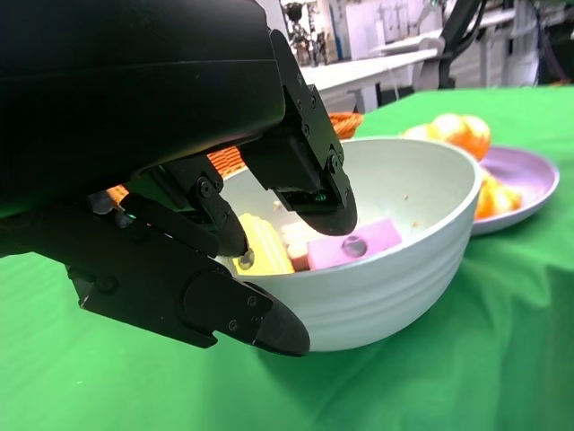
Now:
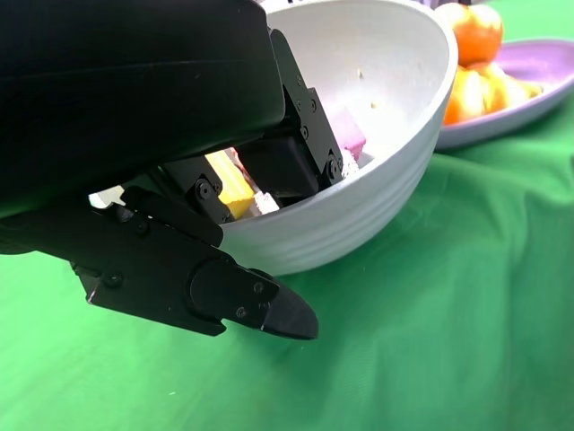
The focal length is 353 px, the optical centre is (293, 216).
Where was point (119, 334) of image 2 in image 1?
[149, 389]
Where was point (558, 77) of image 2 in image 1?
[532, 184]
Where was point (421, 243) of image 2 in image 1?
[428, 330]
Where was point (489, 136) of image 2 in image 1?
[479, 233]
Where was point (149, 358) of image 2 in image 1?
[185, 418]
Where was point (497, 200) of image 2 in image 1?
[488, 297]
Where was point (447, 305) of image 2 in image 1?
[454, 390]
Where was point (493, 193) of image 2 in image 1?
[485, 289]
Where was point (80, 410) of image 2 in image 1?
out of view
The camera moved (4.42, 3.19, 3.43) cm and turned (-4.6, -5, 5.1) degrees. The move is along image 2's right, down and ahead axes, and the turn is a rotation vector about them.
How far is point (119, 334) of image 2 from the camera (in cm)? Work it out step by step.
Same point in image 1: (149, 389)
Lens distortion: small
With the camera's turn undone = (149, 389) rotated by (4.6, 5, -5.1) degrees = (202, 361)
Disparity in x = 202 − 119 = 83 px
Pixels from centre = 202 − 293 = -91 px
Depth = (focal length × move right − pixels from centre × move ahead) / disparity = (353 × 4.42 − (-91) × 3.43) / 83 = (1560.26 − (-312.13)) / 83 = 1872.39 / 83 = 22.6 cm
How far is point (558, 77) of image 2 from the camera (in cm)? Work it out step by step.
Same point in image 1: (532, 184)
Lens distortion: small
With the camera's turn undone = (532, 184) rotated by (4.6, 5, -5.1) degrees = (578, 128)
Disparity in y = 128 − 77 = 51 px
Pixels from centre = 128 − 216 = -88 px
Depth = (focal length × move down − pixels from centre × move ahead) / disparity = (353 × 3.19 − (-88) × 3.43) / 51 = (1126.07 − (-301.84)) / 51 = 1427.91 / 51 = 28.0 cm
